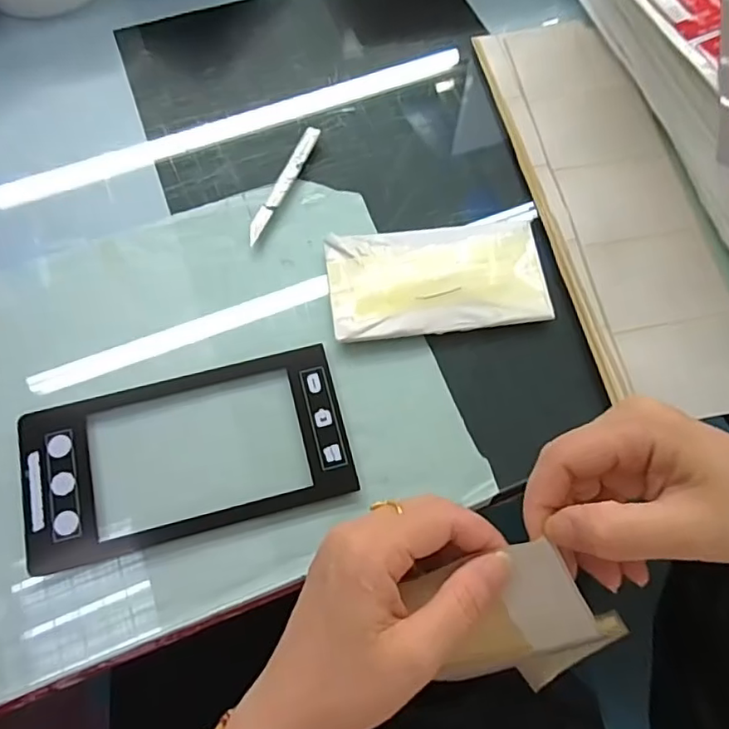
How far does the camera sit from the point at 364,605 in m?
0.225

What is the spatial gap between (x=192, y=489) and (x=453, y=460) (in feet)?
0.544

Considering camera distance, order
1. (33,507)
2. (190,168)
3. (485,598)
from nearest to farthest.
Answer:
1. (485,598)
2. (33,507)
3. (190,168)

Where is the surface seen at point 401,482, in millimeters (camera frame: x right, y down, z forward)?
(24, 76, 367)

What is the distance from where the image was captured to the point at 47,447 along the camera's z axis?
357mm

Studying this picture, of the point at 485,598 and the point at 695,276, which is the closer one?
the point at 485,598

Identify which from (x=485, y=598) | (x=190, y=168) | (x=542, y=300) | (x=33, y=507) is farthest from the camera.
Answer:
(x=190, y=168)

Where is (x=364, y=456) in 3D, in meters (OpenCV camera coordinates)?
(0.000, 0.059, 0.369)

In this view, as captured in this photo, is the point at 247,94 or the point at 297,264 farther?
the point at 247,94

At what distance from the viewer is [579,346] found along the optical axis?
39.0 centimetres

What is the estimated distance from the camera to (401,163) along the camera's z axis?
1.461 feet

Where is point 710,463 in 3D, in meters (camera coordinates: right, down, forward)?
(0.133, 0.038, 0.221)

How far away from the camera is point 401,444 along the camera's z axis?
37.4 cm

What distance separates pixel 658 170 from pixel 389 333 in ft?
0.805

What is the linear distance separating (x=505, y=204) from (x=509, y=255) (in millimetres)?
45

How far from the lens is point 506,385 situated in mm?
387

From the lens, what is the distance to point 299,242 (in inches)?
16.61

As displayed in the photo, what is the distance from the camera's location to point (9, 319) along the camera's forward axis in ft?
1.285

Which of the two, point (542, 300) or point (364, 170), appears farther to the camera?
point (364, 170)

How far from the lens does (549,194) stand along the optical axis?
428mm

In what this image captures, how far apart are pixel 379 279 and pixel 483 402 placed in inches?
4.33

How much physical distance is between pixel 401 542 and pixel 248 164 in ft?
1.060

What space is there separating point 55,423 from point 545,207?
36.8 cm
